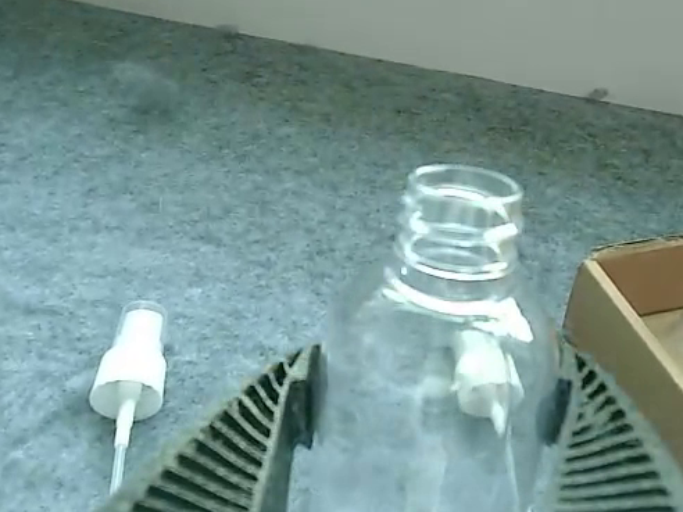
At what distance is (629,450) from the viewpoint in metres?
0.09

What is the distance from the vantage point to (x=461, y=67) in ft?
1.41

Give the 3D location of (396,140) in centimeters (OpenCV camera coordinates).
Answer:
(3.2, -6.8, 36.7)

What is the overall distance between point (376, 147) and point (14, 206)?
0.19 metres

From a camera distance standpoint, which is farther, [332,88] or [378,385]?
[332,88]

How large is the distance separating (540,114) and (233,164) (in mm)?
197

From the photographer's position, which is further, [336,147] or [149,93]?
[149,93]

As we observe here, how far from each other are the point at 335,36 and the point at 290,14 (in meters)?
0.04

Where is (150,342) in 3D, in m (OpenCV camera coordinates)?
(-0.068, 0.031, 0.232)

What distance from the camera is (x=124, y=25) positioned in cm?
47.2

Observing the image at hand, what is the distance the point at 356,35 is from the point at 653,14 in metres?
0.19

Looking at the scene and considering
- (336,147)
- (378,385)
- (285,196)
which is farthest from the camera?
(336,147)

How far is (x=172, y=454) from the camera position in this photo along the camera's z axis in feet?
0.31

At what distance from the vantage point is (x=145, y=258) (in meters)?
0.29

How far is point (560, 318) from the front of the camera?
26.3 cm

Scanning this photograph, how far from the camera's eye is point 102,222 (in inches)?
11.99

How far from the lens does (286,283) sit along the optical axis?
10.89 inches

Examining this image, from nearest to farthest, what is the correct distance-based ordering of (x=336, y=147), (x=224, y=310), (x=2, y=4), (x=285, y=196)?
(x=224, y=310)
(x=285, y=196)
(x=336, y=147)
(x=2, y=4)

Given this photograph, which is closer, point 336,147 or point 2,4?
point 336,147

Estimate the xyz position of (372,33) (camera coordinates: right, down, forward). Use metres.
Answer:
(0.022, -0.156, 0.437)

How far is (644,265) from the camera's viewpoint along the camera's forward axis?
0.795 ft

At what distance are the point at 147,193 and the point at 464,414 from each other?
25.2 centimetres

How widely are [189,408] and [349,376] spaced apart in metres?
0.13
